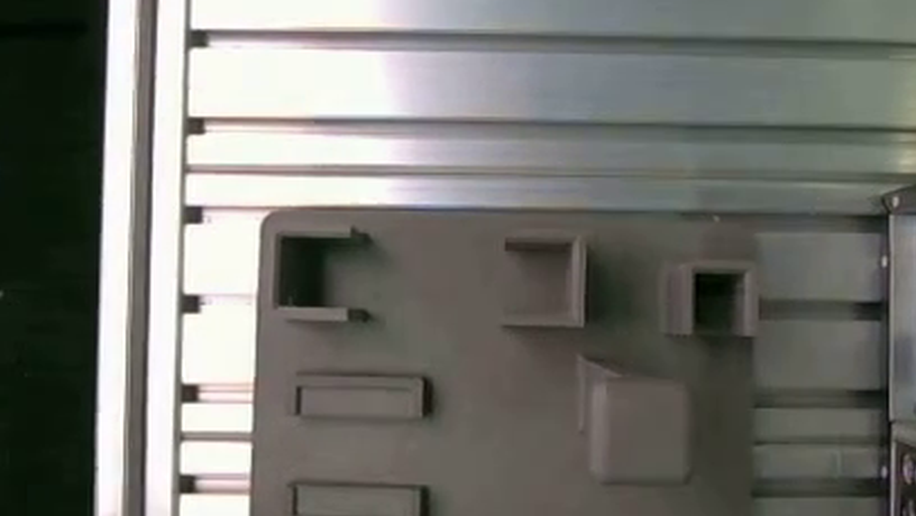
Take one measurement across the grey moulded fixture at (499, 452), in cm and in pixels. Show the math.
Physical size ≈ 21.8 cm
Opposite edges: (255, 444), (751, 461)
Apparent size = √((751 - 255)² + (461 - 444)²) = 496 px
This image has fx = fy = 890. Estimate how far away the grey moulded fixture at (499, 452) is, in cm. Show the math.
Depth = focal length · physical size / apparent size = 890 · 21.8 / 496 = 39.1 cm
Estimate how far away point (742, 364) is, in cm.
39.4
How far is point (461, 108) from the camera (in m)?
0.402
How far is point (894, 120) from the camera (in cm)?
40.5
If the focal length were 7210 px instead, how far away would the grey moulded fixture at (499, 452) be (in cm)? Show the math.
Depth = focal length · physical size / apparent size = 7210 · 21.8 / 496 = 316.9 cm
